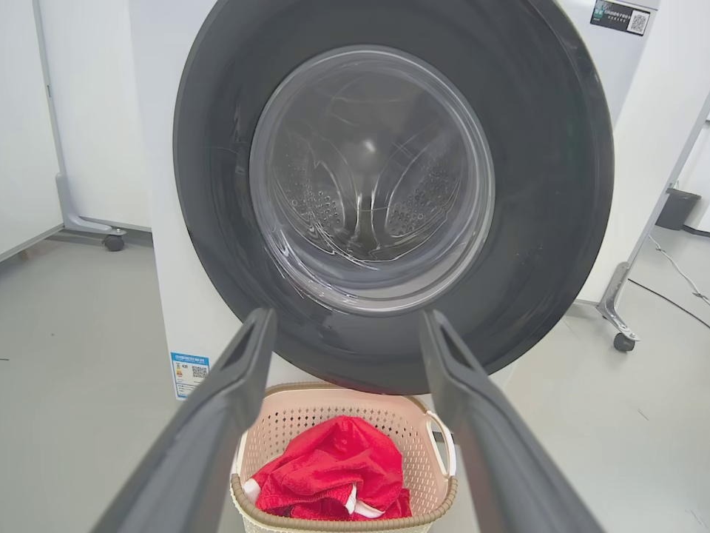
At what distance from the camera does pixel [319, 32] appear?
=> 330 mm
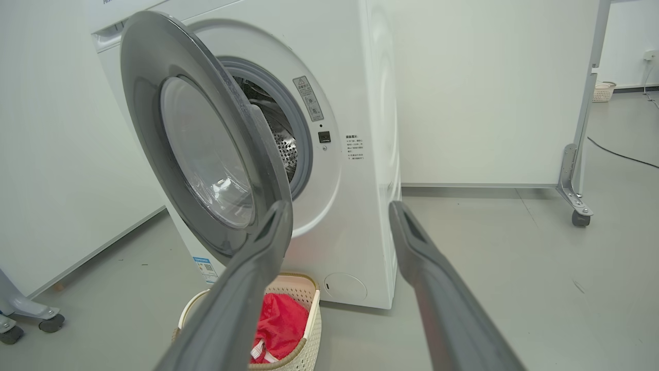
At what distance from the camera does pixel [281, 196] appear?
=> 279 mm
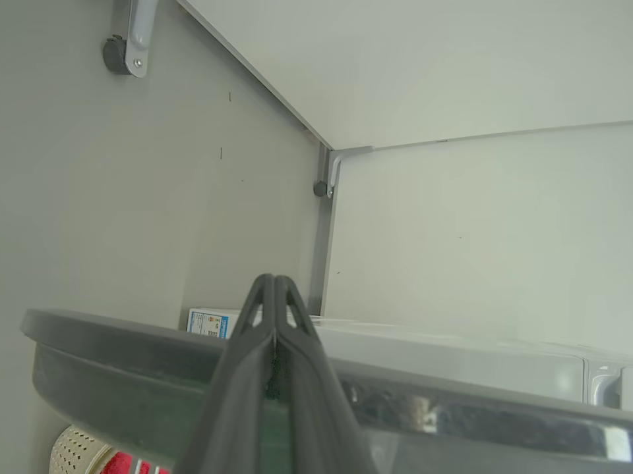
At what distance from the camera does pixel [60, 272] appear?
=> 414 mm
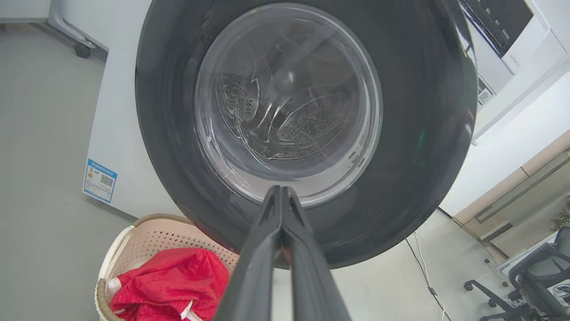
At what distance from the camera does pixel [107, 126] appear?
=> 354 mm
